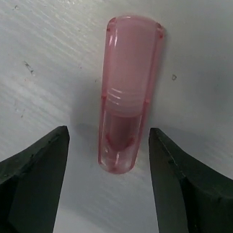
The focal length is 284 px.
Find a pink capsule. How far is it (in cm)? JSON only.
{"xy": [128, 93], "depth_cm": 14.7}
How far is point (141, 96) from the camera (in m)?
0.147
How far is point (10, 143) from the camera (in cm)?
16.6
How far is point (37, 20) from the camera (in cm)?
14.4
